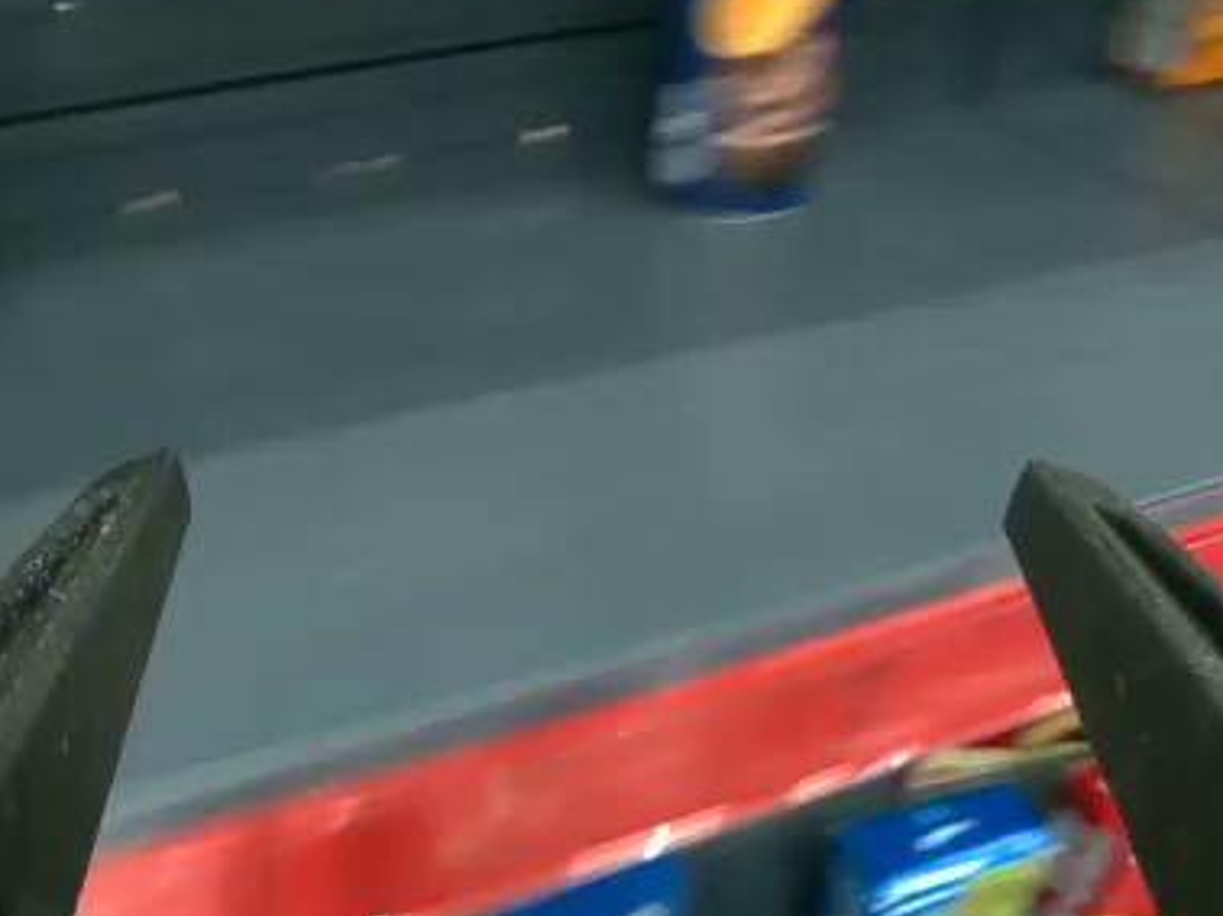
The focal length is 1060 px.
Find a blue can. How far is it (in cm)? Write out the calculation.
Position in the image: (749, 56)
Edge pixels: (660, 68), (834, 91)
Size in pixels = √((834 - 660)² + (91 - 68)²) = 176 px
Actual size ≈ 6.6 cm
Depth = focal length × actual size / size in pixels = 1060 × 6.6 / 176 = 39.8 cm
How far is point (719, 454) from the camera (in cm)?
30.7
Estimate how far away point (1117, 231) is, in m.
0.414
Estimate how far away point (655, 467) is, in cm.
30.4
